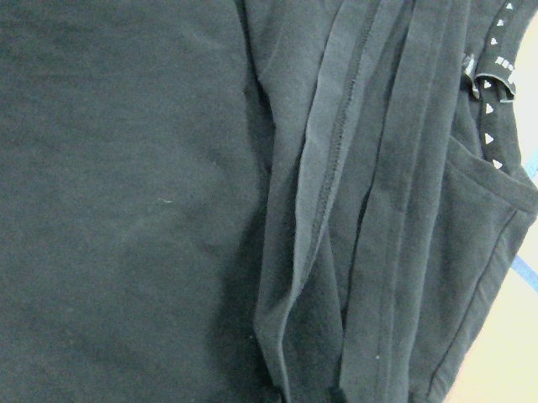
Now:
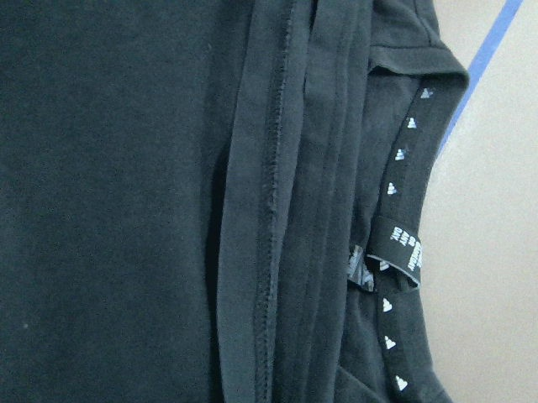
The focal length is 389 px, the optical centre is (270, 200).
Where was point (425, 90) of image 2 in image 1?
out of view
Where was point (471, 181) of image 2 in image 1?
out of view
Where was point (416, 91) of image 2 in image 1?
out of view
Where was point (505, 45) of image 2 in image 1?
out of view
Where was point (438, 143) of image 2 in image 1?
out of view
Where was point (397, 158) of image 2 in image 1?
out of view
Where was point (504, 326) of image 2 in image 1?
out of view
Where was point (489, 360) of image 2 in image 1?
out of view
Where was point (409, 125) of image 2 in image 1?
out of view
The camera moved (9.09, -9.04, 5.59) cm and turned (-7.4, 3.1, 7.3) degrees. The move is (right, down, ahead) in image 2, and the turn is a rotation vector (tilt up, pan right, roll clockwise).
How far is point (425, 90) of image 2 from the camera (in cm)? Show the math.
Match in image 1: out of view, so can't triangulate
Estimated depth ≈ 21.9 cm
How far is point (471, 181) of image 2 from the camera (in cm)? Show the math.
Match in image 1: out of view, so can't triangulate
Estimated depth ≈ 22.3 cm
